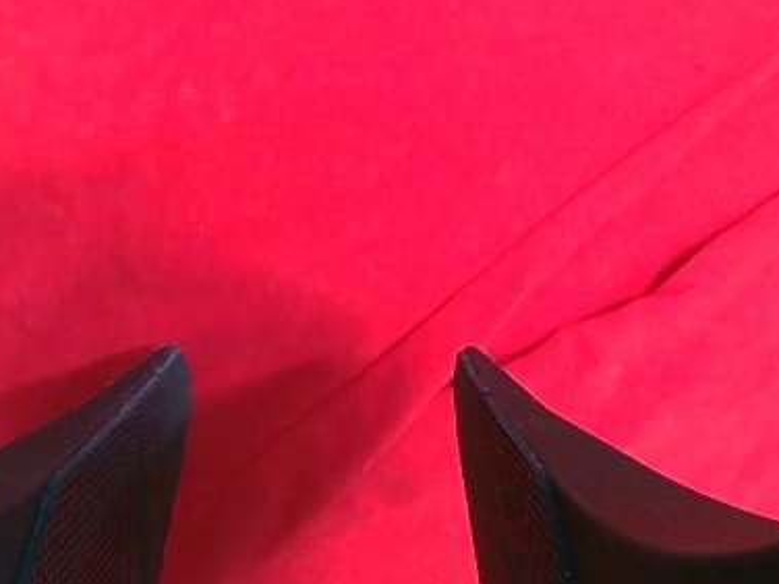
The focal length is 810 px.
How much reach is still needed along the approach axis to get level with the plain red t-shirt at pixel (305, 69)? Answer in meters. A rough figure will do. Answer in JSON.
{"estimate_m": 0.05}
